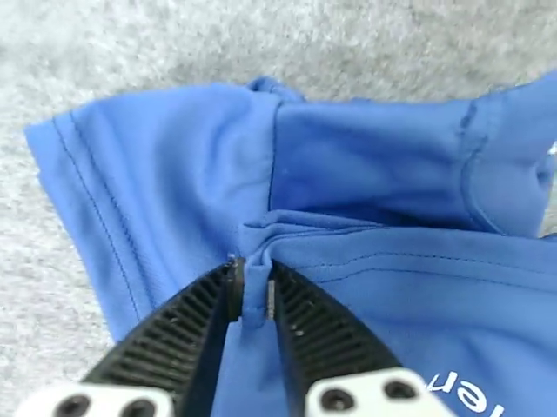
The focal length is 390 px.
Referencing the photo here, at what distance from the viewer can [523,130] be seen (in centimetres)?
12.2

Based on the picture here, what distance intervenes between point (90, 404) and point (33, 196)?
0.10 metres

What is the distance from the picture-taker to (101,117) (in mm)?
129

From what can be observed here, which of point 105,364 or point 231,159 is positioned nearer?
point 105,364

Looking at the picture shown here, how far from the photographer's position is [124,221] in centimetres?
13.8

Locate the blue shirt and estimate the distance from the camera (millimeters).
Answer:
(375, 165), 129 millimeters

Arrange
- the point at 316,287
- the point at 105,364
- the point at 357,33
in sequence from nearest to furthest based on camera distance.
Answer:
the point at 105,364 → the point at 316,287 → the point at 357,33

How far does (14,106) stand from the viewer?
0.446 ft

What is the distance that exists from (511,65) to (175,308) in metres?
0.14

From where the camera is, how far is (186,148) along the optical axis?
126mm

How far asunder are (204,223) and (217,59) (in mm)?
56

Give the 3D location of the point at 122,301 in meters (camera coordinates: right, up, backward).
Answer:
(-0.054, -0.035, -0.145)

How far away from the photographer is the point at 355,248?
140 millimetres

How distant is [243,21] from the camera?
0.432ft

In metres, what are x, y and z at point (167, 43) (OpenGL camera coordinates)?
(-0.034, 0.054, -0.132)

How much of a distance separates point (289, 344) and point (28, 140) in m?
0.11

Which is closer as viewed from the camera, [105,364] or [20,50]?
[105,364]

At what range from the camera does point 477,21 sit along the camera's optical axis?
137mm
